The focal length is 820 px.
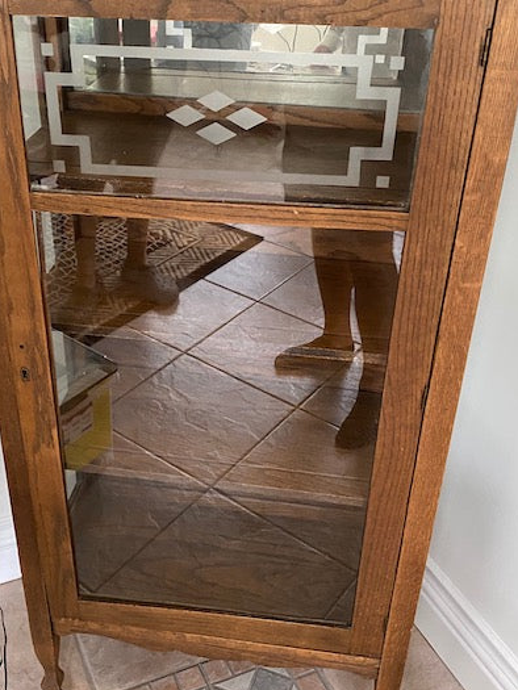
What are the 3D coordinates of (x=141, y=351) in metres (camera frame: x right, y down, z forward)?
(-0.17, 0.01, 1.15)

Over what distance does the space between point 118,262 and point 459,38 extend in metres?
0.49

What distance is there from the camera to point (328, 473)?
3.83ft

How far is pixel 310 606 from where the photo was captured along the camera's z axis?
4.03 feet

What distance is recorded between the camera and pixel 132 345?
1.14 m

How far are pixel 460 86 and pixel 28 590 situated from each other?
937mm

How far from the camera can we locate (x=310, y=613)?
123cm

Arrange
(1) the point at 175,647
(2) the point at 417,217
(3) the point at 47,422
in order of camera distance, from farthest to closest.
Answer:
1. (1) the point at 175,647
2. (3) the point at 47,422
3. (2) the point at 417,217

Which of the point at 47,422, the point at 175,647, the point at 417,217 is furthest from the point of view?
the point at 175,647

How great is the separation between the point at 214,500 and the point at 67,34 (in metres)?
0.71

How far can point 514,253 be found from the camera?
1225mm

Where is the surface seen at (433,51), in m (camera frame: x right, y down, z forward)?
(0.17, -0.29, 0.80)

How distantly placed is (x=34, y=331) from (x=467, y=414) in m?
0.74

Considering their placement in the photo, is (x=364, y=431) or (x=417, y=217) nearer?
(x=417, y=217)

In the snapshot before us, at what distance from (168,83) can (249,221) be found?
17 cm

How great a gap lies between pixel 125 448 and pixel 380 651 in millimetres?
478

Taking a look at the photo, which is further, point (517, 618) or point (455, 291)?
point (517, 618)

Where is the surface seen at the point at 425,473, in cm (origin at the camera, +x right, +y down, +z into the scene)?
(21, 16, 105)

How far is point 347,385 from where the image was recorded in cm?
109

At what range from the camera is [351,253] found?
96cm

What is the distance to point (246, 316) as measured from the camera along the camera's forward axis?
1100 millimetres

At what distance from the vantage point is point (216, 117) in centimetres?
91

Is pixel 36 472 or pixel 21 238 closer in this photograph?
pixel 21 238
